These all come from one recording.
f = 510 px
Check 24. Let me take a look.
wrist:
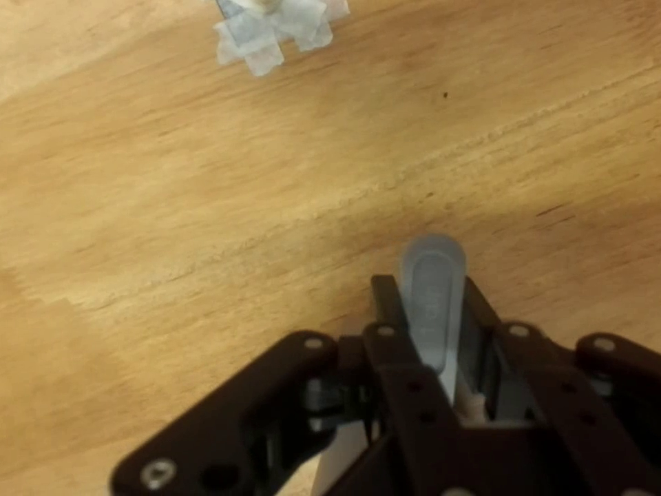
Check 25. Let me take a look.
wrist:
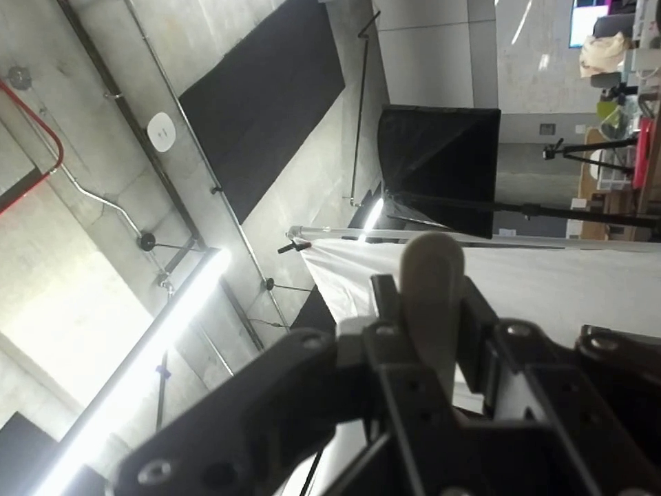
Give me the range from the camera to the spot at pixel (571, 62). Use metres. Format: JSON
{"estimate_m": 4.759}

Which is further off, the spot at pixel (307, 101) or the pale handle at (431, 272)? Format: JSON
{"estimate": "spot at pixel (307, 101)"}

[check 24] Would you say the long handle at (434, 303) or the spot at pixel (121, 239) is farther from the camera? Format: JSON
{"estimate": "spot at pixel (121, 239)"}

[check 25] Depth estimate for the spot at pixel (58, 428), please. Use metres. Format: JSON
{"estimate_m": 2.756}

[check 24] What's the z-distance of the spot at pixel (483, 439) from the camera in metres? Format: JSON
{"estimate_m": 0.090}

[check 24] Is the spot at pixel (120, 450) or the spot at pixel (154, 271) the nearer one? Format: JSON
{"estimate": "spot at pixel (154, 271)"}

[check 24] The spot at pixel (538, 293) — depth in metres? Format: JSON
{"estimate_m": 0.212}

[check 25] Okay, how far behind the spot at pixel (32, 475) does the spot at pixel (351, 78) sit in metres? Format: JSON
{"estimate_m": 2.365}

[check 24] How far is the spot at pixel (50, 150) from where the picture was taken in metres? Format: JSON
{"estimate_m": 0.192}

